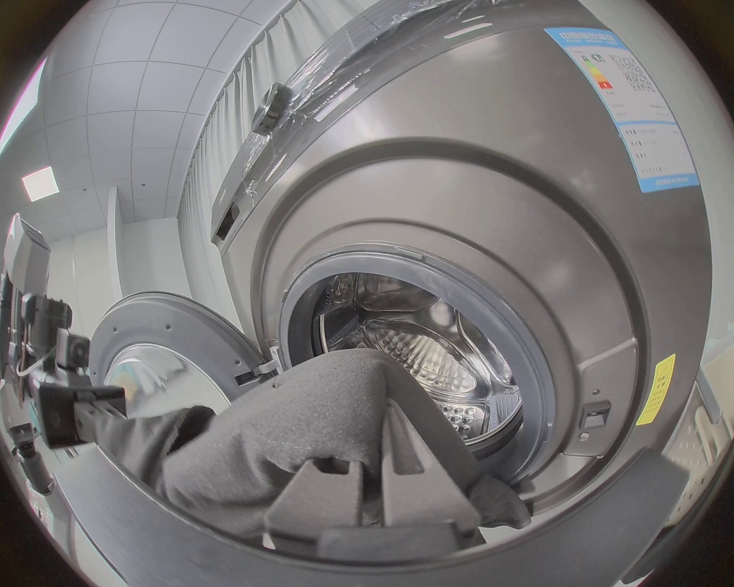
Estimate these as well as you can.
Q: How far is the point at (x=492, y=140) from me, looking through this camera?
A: Approximately 7.8 cm.
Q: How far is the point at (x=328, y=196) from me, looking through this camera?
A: Approximately 15.6 cm.
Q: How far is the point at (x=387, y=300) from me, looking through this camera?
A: Approximately 51.5 cm.
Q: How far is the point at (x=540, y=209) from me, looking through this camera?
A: Approximately 7.8 cm.
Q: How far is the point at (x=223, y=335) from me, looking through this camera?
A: Approximately 26.4 cm.
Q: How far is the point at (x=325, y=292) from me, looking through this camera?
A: Approximately 26.6 cm.
